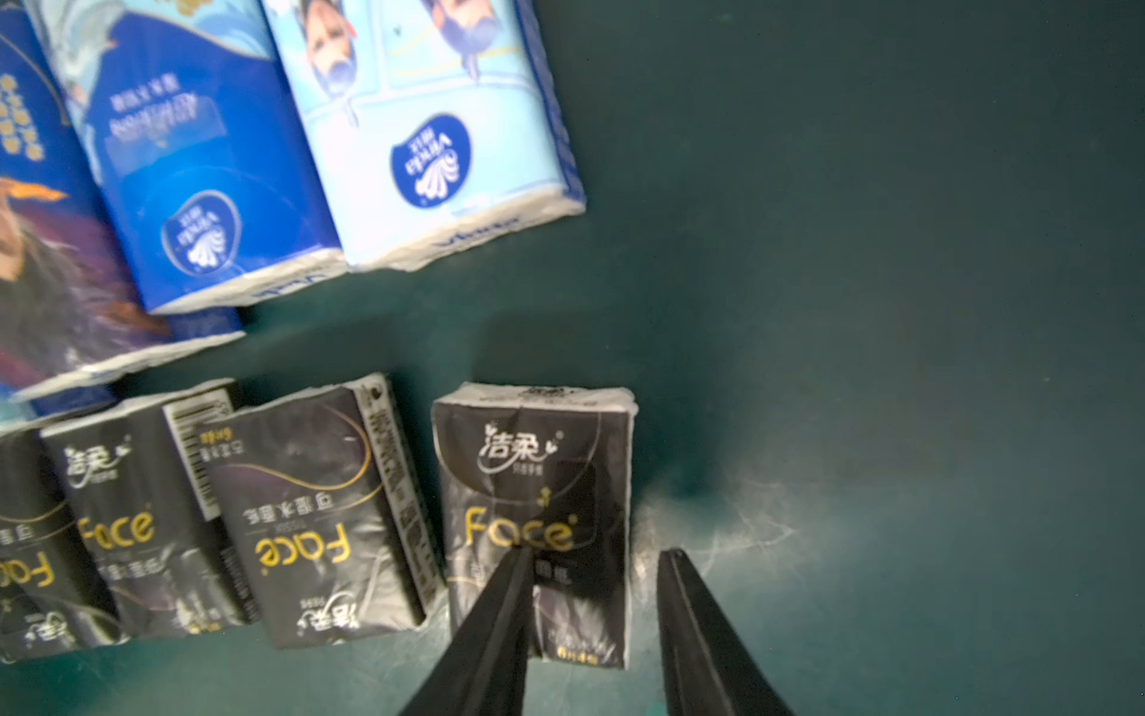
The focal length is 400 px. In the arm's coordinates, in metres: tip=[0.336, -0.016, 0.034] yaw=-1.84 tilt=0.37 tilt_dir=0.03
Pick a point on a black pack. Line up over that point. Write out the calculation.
Black pack: pixel (534, 448)
Where the gripper would land: (579, 582)
Gap right in the image ≈ -0.011 m
Gap up in the image ≈ 0.031 m
Image right, in the arm's axes = (cos(yaw), sin(yaw)) = (cos(-1.84), sin(-1.84)) = (-0.266, -0.964)
Image up, in the arm's axes = (-sin(yaw), cos(yaw)) = (0.964, -0.266)
Move = gap right · image right + gap up · image up = -0.011 · (-0.266, -0.964) + 0.031 · (0.964, -0.266) = (0.033, 0.002) m
New position = tip + move = (0.336, -0.016) + (0.033, 0.002) = (0.369, -0.014) m
Length of the move = √(0.033² + 0.002²) = 0.033 m
Lined up before moving (within 0.02 m)? 0.033 ≥ 0.02, so no
